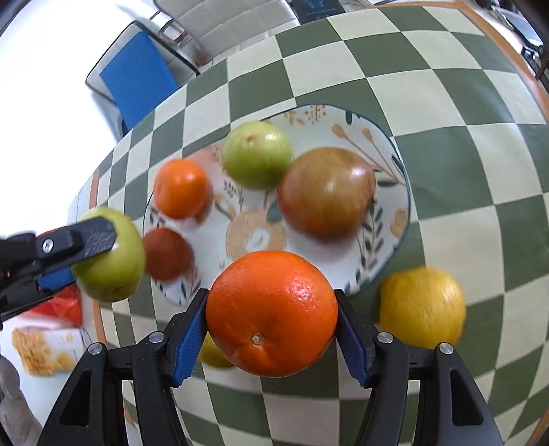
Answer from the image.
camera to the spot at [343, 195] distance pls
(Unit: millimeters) Its depth is about 115 millimeters.
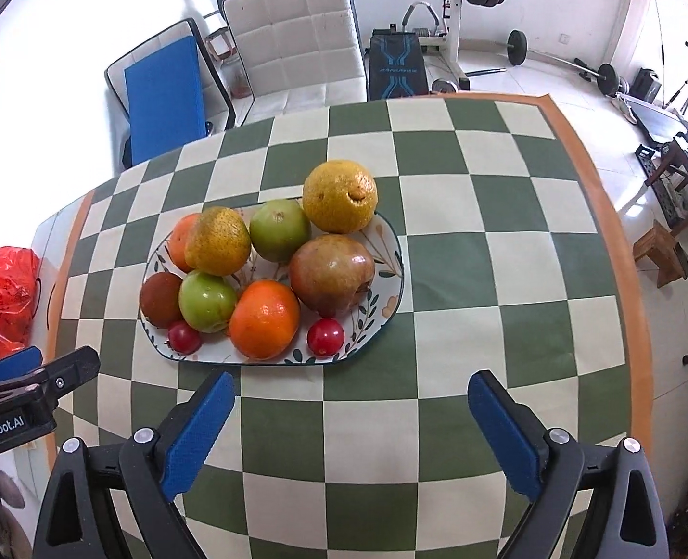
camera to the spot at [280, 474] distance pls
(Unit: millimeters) Its depth is about 216 millimeters.
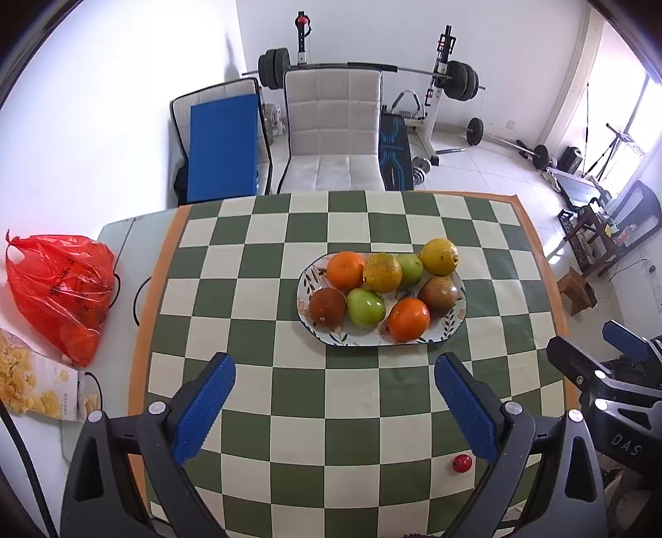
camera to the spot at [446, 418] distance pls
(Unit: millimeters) Its depth is about 316 millimeters.
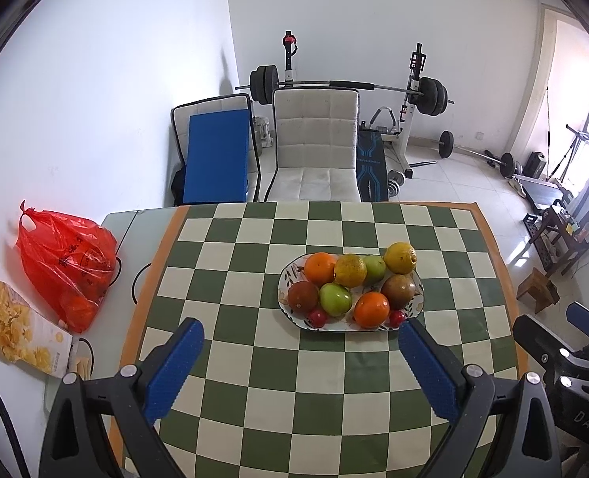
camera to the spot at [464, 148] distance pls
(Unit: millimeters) Its depth is about 2042 millimeters.
